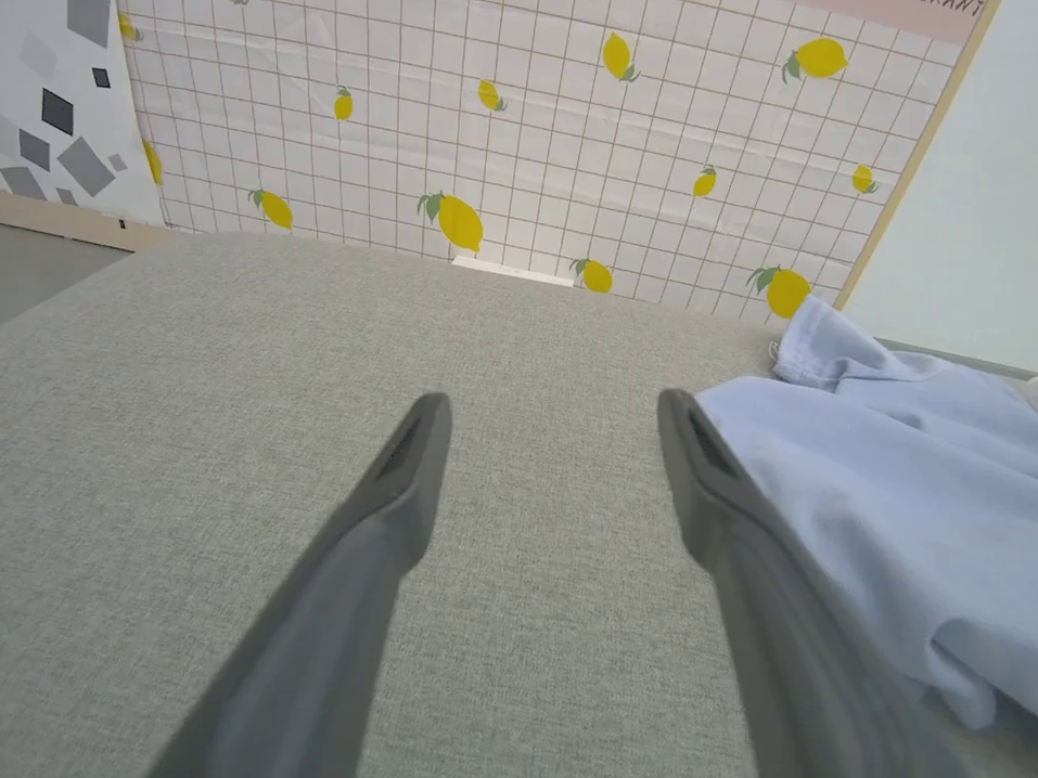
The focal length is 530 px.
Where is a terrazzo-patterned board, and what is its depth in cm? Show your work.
Position in the image: (651, 147)
Edge pixels: (161, 160), (908, 160)
Size in the image = 908 - 161 = 747 px
Real size ≈ 126.5 cm
Depth = focal length · real size / size in the image = 530 · 126.5 / 747 = 89.8 cm
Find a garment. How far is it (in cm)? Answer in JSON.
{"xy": [1012, 543], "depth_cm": 23.3}
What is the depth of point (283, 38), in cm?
80.6
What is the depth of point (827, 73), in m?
0.746
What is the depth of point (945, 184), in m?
0.982
